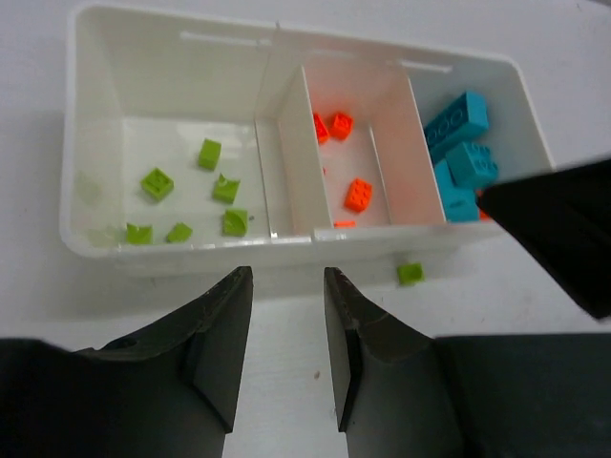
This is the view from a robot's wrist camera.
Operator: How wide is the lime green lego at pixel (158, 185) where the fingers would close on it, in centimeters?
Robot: 1.9 centimeters
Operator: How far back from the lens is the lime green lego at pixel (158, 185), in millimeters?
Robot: 256 millimeters
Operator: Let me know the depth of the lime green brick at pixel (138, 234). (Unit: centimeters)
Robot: 24.7 centimeters
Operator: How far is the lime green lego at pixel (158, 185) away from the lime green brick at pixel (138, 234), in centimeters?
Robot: 3.6 centimeters
